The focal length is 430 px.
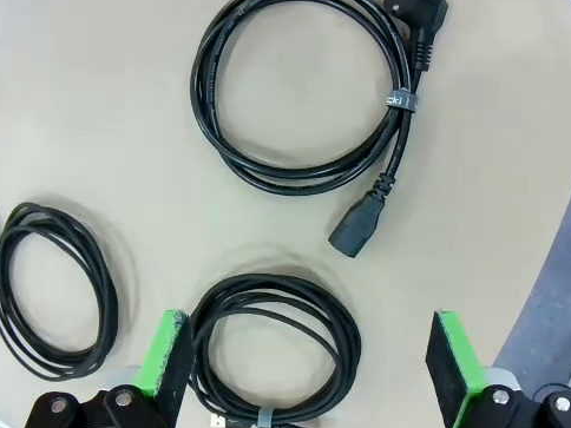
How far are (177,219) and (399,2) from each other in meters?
0.22

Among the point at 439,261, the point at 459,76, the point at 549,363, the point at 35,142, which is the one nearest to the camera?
the point at 459,76

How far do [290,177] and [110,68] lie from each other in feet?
0.54

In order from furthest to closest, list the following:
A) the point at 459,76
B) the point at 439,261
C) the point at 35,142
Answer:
the point at 35,142
the point at 439,261
the point at 459,76

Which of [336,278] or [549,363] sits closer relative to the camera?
[336,278]

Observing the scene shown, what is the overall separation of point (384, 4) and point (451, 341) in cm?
22.4

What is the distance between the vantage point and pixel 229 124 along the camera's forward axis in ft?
0.96

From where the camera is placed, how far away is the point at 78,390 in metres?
0.35

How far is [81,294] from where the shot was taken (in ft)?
1.09

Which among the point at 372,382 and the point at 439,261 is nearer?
the point at 439,261

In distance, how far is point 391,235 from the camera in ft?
0.96

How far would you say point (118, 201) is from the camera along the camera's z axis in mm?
313

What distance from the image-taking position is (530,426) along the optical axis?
0.08m

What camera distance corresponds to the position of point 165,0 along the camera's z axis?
0.28 m

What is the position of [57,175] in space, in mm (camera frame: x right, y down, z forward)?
(-189, -32, 316)

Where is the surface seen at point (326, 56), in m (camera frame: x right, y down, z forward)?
(0.028, -0.109, 0.277)

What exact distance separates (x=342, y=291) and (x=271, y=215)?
76 millimetres

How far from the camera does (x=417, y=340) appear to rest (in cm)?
30.5

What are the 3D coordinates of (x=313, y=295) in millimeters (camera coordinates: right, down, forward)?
(19, 57, 292)

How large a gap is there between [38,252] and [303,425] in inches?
10.81

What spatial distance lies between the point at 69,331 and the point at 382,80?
33.7 cm

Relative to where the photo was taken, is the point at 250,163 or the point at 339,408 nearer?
the point at 250,163

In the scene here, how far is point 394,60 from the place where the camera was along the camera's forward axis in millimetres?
263
